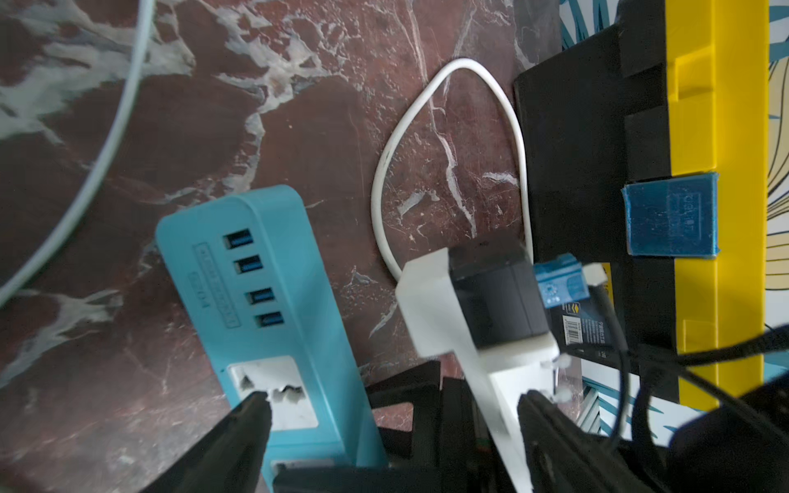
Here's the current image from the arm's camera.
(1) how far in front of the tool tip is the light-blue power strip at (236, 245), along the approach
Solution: 2.4 cm
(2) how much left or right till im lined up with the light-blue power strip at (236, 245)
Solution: left: 5.5 cm
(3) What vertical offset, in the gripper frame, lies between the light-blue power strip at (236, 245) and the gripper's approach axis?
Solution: up: 4.4 cm
